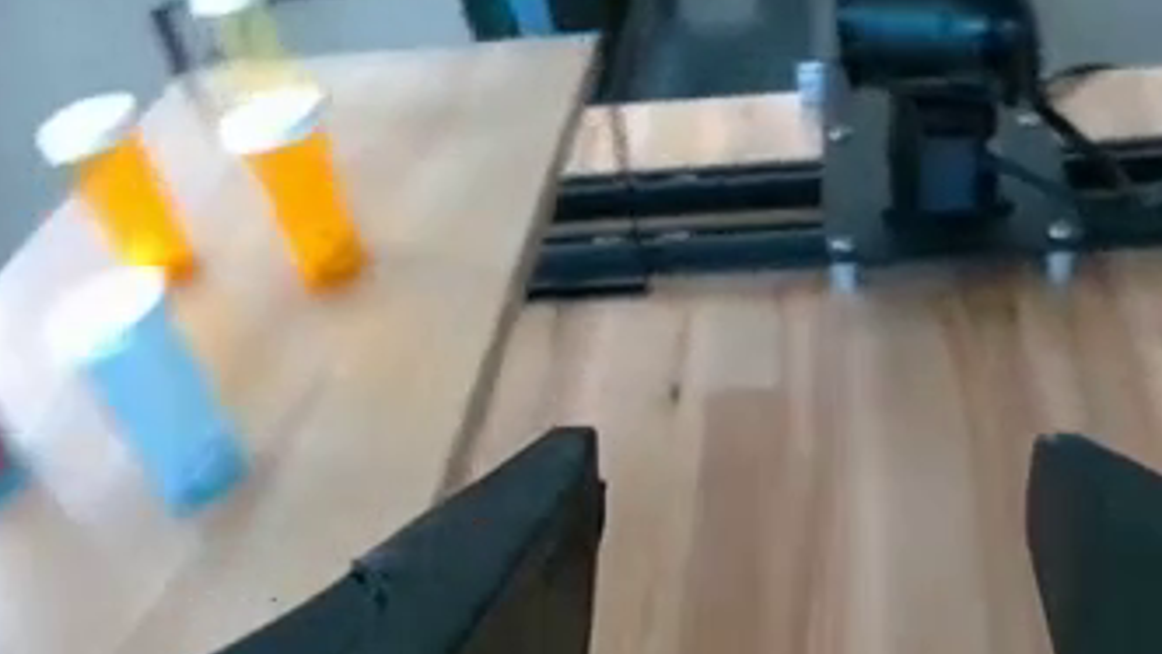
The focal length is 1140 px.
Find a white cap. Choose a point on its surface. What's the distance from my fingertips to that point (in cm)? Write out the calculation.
Where the fingertips would meet: pixel (837, 488), depth ≈ 11.0 cm
White cap: pixel (89, 124), depth ≈ 35.4 cm
Forward = object depth - fingertip depth = 35.4 - 11.0 = 24.4 cm
Right of the fingertips ≈ -21.2 cm
Down from the fingertips ≈ -7.1 cm
Distance = √(forward² + right² + down²) = √(24.4² + (-21.2)² + (-7.1)²) = 33.1 cm
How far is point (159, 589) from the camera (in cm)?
27.9
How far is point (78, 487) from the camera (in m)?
0.311
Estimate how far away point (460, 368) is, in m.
0.333
